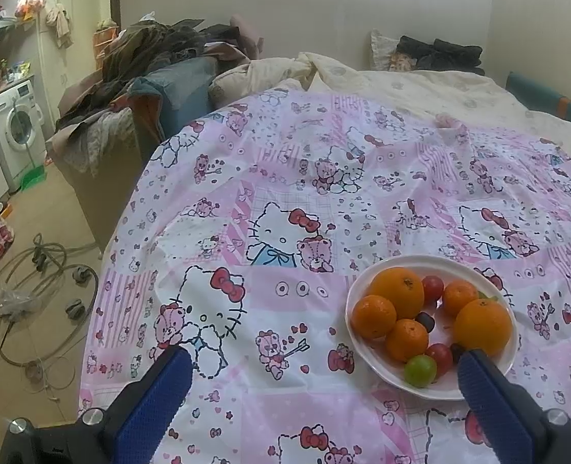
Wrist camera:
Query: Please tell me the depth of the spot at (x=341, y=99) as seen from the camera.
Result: 79.8 centimeters.
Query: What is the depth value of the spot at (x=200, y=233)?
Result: 40.1 centimeters.
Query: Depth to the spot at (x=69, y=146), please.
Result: 63.2 centimeters.
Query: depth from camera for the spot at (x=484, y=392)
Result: 7.3 centimeters.
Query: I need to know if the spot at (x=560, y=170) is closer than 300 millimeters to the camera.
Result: No.
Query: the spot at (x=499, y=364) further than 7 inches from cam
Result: Yes.
